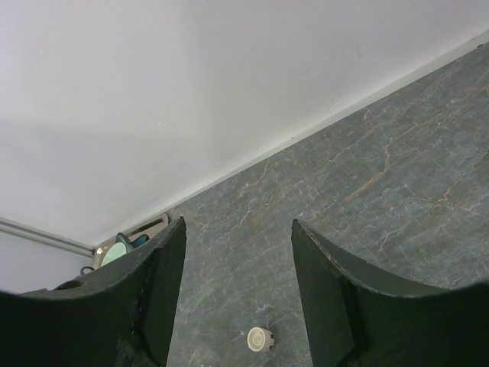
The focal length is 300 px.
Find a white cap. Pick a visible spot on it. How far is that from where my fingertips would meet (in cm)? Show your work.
Where the fingertips would meet: at (239, 226), depth ≈ 14.9 cm
White cap: at (260, 340), depth ≈ 43.9 cm
Forward = object depth - fingertip depth = 43.9 - 14.9 = 29.0 cm
Right of the fingertips ≈ 2.8 cm
Down from the fingertips ≈ 21.0 cm
Distance = sqrt(forward^2 + right^2 + down^2) = sqrt(29.0^2 + 2.8^2 + 21.0^2) = 35.9 cm
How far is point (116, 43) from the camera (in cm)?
46.1
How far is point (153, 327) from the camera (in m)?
0.093
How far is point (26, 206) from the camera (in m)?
0.796
